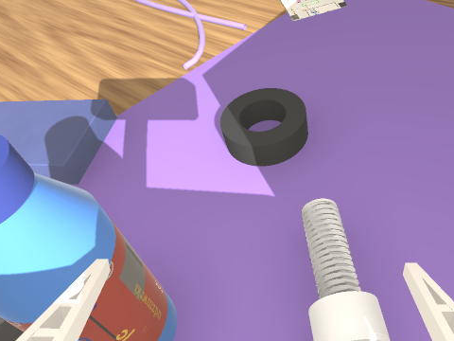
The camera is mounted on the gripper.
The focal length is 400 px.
What horizontal-and-vertical displacement aligns the gripper with the bolt (centimeters)? Right: 3.7 cm and down: 4.3 cm.
Horizontal and vertical move so the jaws point at the spot at (395, 332) (centimeters)? Right: 6.4 cm and down: 6.8 cm.
Identify whether the bottle is left or right of the gripper in the image. Left.
The bolt: how far in front of the fingers, along the direction the hand points (centimeters)? Approximately 4.5 cm.
How distant is the roll of tape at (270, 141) from the gripper fingertips (centimeters)? Approximately 14.0 cm.
Tell me whether the jaws would still fall short of the box at (41, 131) once pushed 9 cm along their axis. Reply YES or NO. YES.
What's the horizontal offset of the box at (41, 131) from the tool tip in this view (centimeters)? Left: 16.1 cm.
